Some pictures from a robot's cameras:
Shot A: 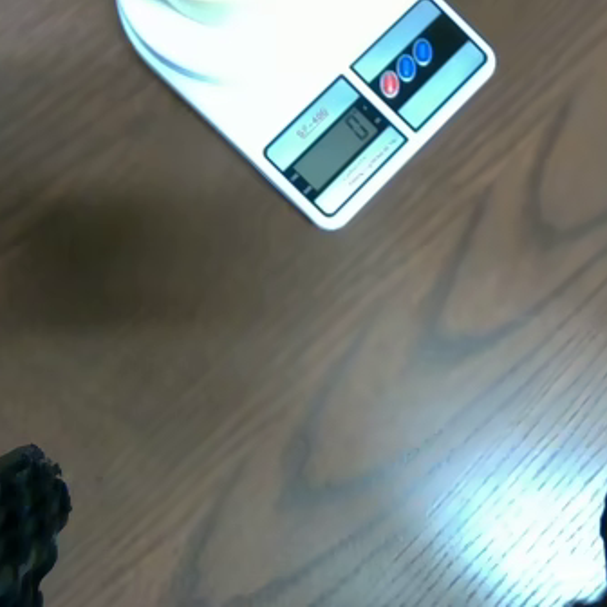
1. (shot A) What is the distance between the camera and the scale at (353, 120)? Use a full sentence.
The range from the camera to the scale at (353, 120) is 34.2 cm.
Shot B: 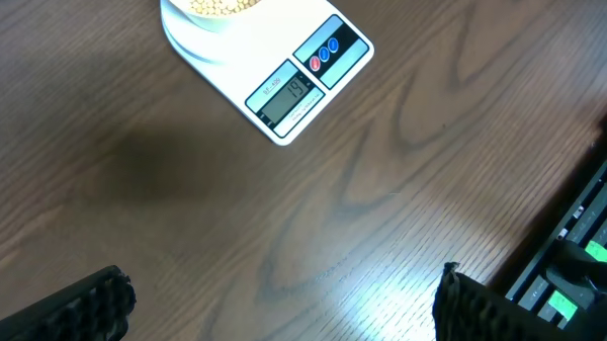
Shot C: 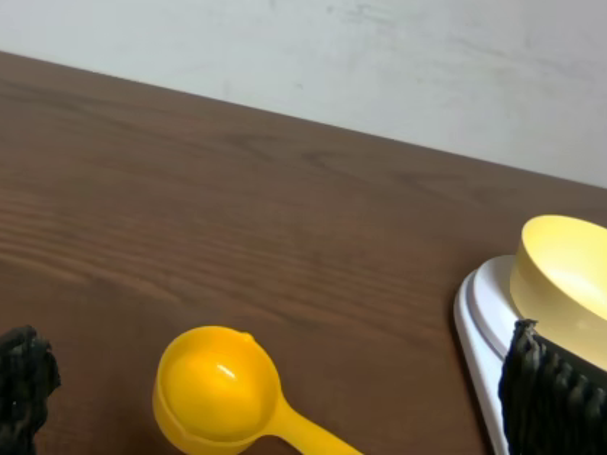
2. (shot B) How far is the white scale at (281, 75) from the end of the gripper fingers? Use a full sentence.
From the end effector fingertips to the white scale at (281, 75) it is 28.1 cm.
